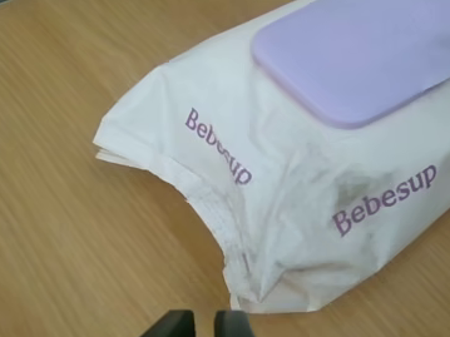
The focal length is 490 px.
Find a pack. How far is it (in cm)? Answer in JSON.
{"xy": [350, 172], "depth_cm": 18.2}
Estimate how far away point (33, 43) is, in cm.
30.0
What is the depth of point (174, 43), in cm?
30.9
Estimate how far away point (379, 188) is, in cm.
18.7
